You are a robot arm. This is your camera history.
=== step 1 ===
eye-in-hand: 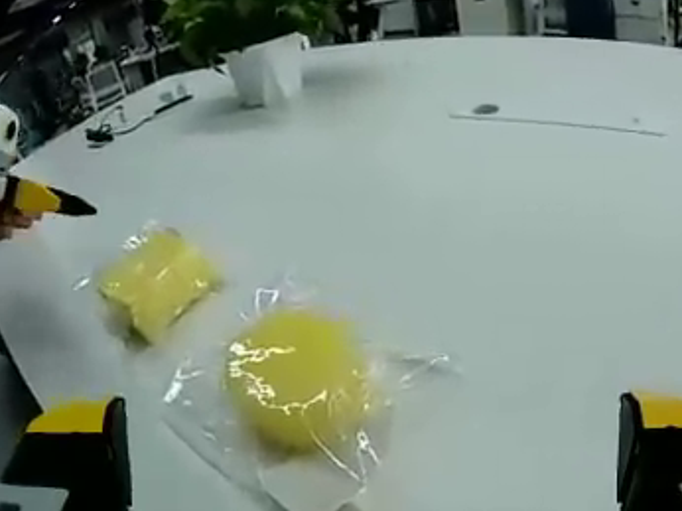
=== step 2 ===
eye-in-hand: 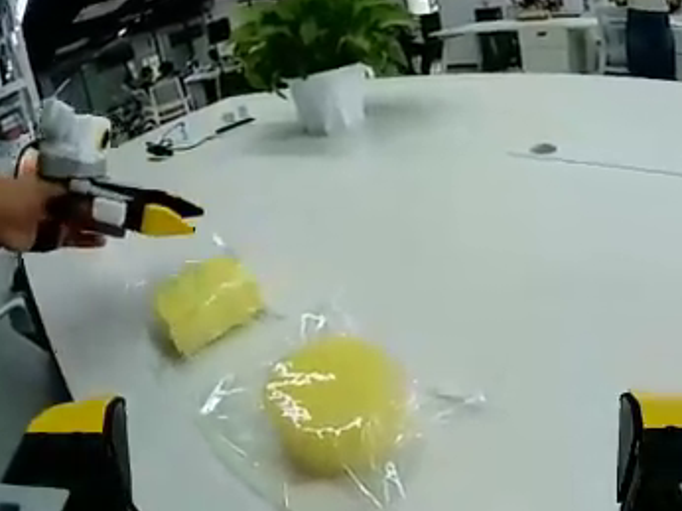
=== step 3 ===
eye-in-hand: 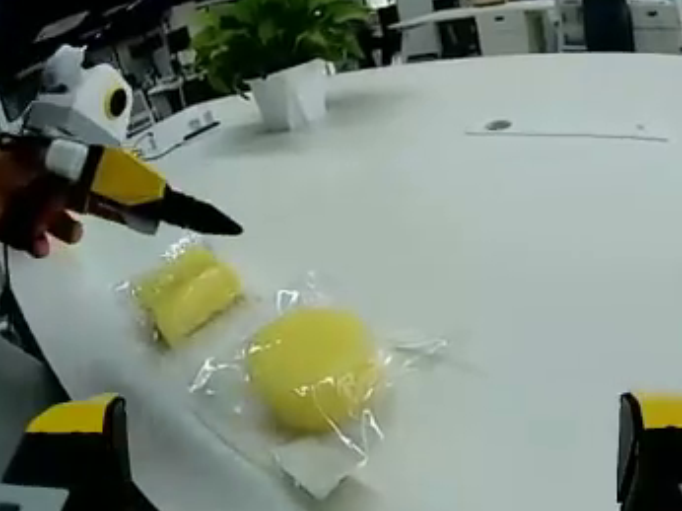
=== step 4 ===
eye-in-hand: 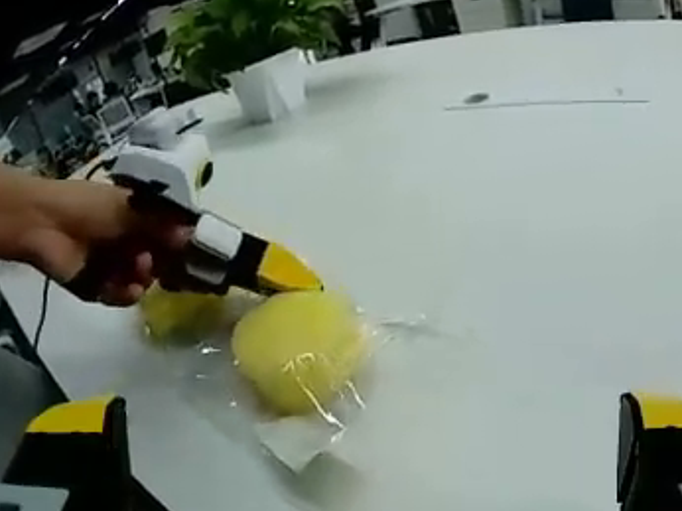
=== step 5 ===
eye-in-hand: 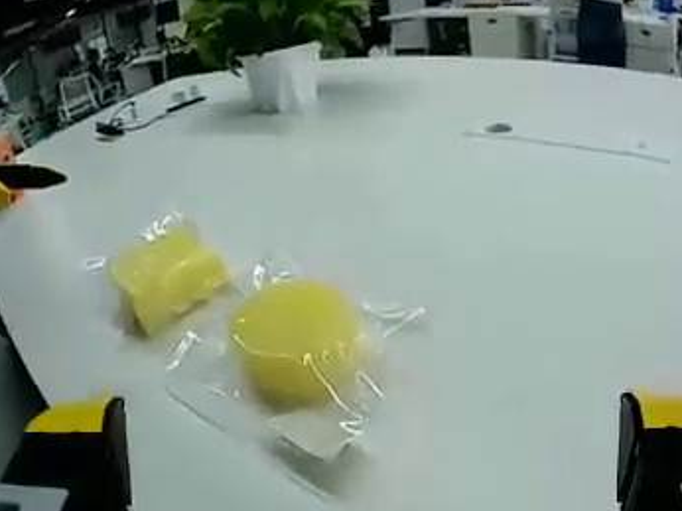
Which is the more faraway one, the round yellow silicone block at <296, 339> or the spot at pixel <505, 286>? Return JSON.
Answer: {"answer": "spot at pixel <505, 286>"}
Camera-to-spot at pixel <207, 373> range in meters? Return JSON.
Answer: {"answer_m": 0.266}
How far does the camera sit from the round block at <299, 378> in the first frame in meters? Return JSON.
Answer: {"answer_m": 0.203}
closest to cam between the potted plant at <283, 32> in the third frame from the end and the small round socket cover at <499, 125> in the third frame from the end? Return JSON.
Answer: {"answer": "small round socket cover"}
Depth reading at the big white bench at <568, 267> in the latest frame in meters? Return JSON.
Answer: {"answer_m": 0.284}
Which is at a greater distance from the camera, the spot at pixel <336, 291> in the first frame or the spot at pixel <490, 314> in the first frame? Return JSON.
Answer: {"answer": "spot at pixel <336, 291> in the first frame"}
